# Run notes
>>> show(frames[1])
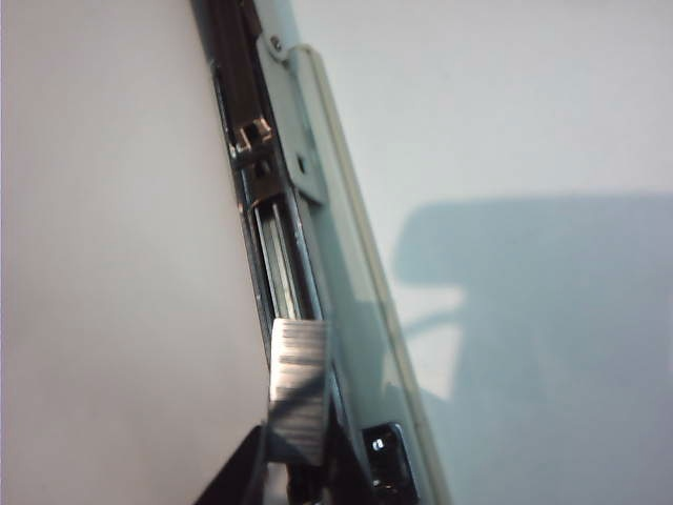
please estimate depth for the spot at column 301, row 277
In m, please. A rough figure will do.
0.13 metres.
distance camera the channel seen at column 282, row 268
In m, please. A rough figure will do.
Estimated at 0.13 metres.
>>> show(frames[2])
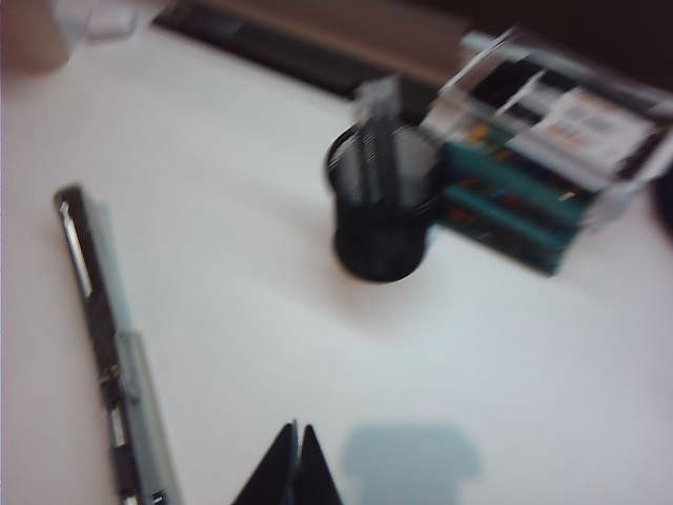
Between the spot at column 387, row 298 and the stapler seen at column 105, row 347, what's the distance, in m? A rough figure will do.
roughly 0.22 metres
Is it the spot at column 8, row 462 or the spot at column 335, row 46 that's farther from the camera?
Farther: the spot at column 335, row 46
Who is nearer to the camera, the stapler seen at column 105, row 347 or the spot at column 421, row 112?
That's the stapler seen at column 105, row 347.
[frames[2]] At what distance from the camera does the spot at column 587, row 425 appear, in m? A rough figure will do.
Roughly 0.34 metres from the viewpoint.
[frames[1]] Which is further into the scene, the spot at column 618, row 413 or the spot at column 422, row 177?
The spot at column 422, row 177 is more distant.
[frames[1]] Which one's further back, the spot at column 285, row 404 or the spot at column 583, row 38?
It would be the spot at column 583, row 38.
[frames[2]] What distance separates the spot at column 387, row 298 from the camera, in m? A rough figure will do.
0.39 metres from the camera.
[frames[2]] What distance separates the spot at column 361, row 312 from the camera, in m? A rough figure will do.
Maybe 0.39 metres.
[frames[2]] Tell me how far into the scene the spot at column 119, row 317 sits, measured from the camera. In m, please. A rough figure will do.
It's about 0.38 metres away.
